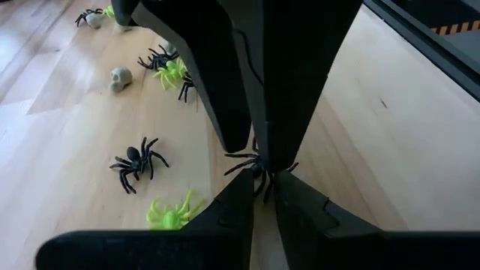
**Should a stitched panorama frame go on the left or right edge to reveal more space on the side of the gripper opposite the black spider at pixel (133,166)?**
right

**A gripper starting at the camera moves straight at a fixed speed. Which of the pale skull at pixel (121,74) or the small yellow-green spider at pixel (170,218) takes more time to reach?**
the pale skull

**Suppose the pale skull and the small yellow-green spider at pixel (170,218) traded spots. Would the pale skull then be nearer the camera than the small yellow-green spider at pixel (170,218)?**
yes

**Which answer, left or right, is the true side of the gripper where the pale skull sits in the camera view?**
left

